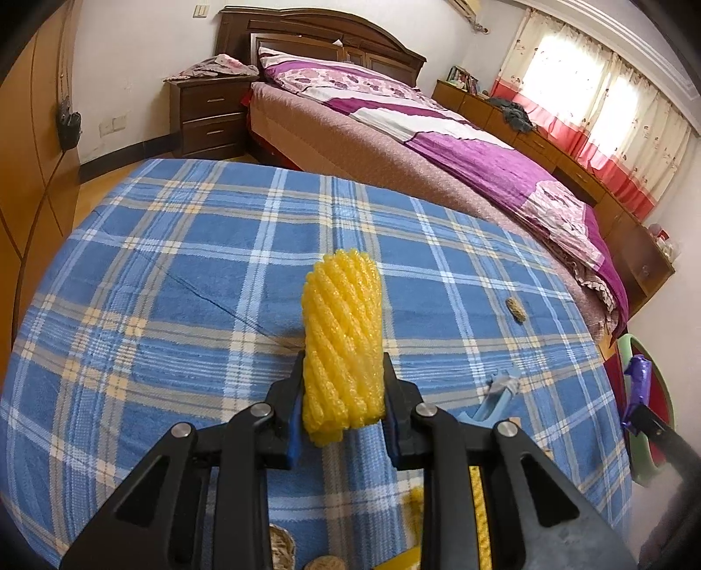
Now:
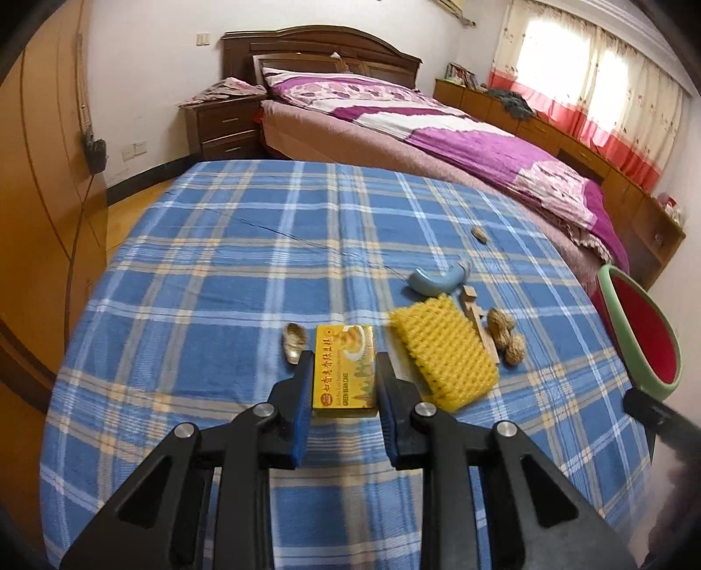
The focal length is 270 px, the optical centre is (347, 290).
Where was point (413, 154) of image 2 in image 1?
[413, 161]
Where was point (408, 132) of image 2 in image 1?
[410, 134]
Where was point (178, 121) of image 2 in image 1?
[161, 96]
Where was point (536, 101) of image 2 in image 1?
[538, 115]
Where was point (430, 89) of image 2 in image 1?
[429, 89]
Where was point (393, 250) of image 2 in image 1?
[417, 355]
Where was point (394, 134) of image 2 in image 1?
[394, 135]
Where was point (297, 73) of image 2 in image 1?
[295, 56]
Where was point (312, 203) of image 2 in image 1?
[294, 252]
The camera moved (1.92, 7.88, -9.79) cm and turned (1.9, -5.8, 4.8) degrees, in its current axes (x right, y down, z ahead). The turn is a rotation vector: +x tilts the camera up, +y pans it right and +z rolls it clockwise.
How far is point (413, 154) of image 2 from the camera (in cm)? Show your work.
Same point in image 1: (413, 161)
Lens distortion: too large to triangulate
Estimated depth ≈ 83.1 cm
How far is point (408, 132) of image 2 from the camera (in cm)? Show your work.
Same point in image 1: (410, 134)
Lens distortion: too large to triangulate
Estimated depth ≈ 90.0 cm
